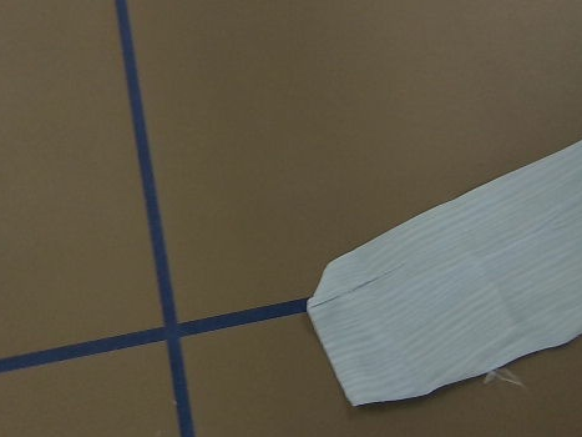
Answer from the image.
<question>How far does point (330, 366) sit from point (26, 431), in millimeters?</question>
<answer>It comes to 214 millimeters.</answer>
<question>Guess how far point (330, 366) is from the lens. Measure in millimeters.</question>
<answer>The camera is 407 millimeters from point (330, 366).</answer>
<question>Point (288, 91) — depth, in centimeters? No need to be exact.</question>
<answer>Roughly 46 centimeters.</answer>
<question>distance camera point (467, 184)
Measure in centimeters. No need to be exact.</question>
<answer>Somewhere near 43 centimeters.</answer>
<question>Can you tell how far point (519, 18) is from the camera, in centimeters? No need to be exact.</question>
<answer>The depth is 46 centimeters.</answer>
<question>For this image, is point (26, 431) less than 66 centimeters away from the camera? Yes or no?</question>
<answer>yes</answer>
